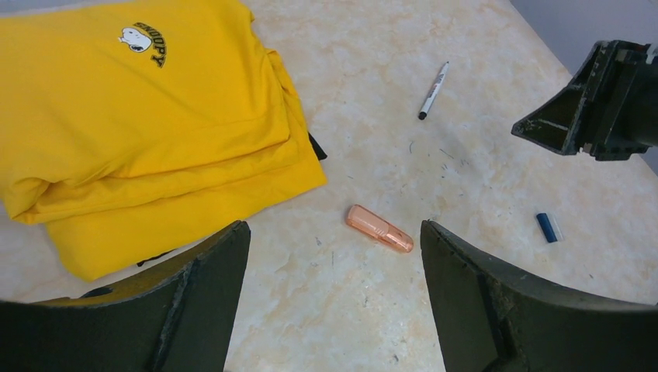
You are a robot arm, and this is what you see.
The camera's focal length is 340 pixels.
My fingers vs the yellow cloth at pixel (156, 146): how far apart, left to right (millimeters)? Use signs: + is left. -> 169
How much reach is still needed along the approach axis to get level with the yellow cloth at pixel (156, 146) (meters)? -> 0.150
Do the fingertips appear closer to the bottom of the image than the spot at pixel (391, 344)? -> no
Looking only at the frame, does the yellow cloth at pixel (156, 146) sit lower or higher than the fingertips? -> higher
